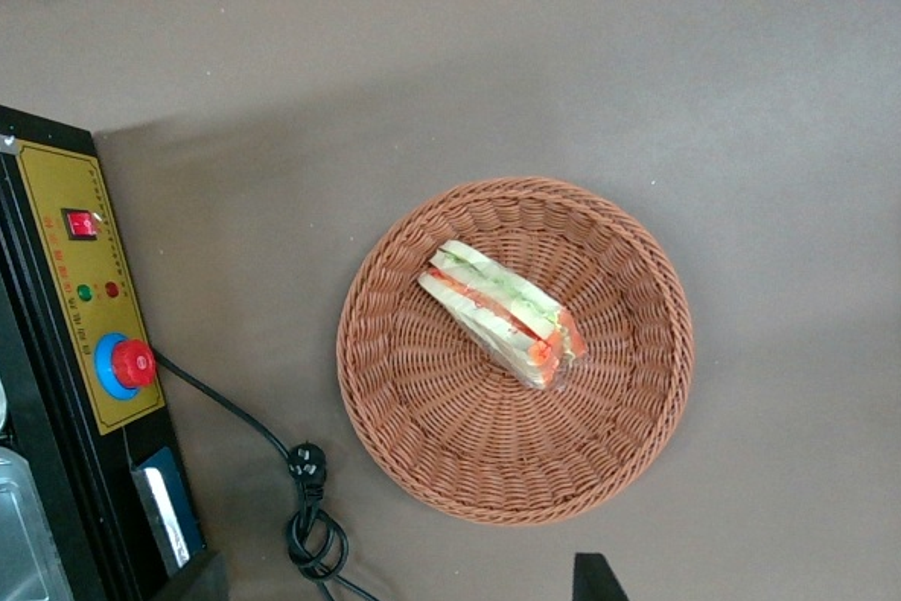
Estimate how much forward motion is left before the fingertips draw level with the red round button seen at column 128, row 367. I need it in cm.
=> 34.0 cm
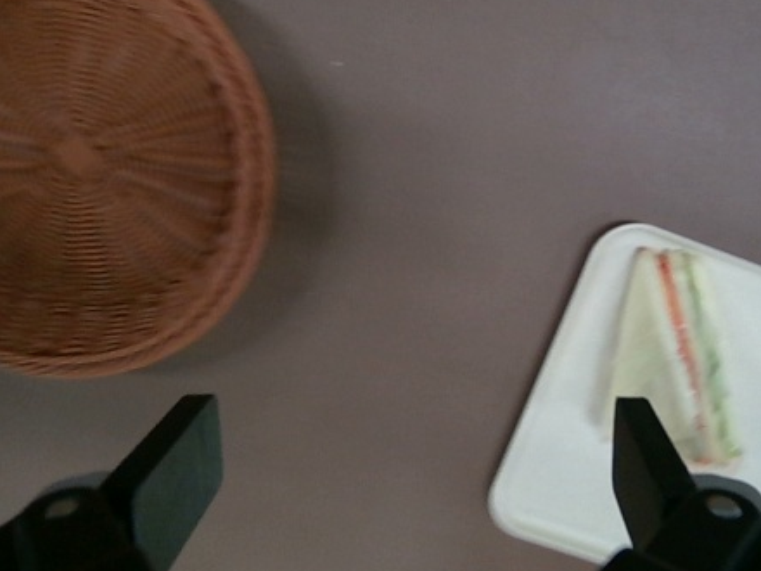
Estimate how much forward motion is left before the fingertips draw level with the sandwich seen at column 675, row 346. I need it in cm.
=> 32.0 cm
